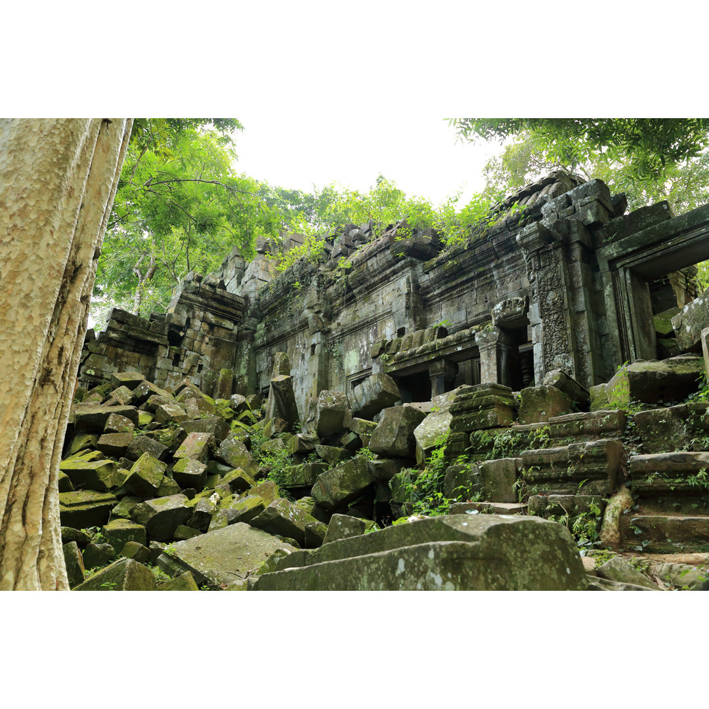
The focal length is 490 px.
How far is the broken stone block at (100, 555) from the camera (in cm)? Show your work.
Edge pixels: (82, 555), (115, 555)
Physical span ≈ 28.8 cm
Span in pixels = 115 - 82 = 33 px
Distance from the camera = focal length * physical span / span in pixels = 490 * 28.8 / 33 = 427.6 cm
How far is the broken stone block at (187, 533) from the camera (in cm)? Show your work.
Edge pixels: (172, 539), (202, 533)
Physical span ≈ 31.9 cm
Span in pixels = sqrt((202 - 172)^2 + (539 - 533)^2) = 31 px
Distance from the camera = focal length * physical span / span in pixels = 490 * 31.9 / 31 = 504.2 cm
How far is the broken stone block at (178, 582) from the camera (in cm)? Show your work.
Edge pixels: (156, 588), (199, 588)
Physical span ≈ 32.1 cm
Span in pixels = 199 - 156 = 43 px
Distance from the camera = focal length * physical span / span in pixels = 490 * 32.1 / 43 = 365.8 cm
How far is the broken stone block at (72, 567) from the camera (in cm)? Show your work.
Edge pixels: (70, 541), (78, 584)
Physical span ≈ 34.0 cm
Span in pixels = sqrt((78 - 70)^2 + (584 - 541)^2) = 44 px
Distance from the camera = focal length * physical span / span in pixels = 490 * 34.0 / 44 = 378.6 cm
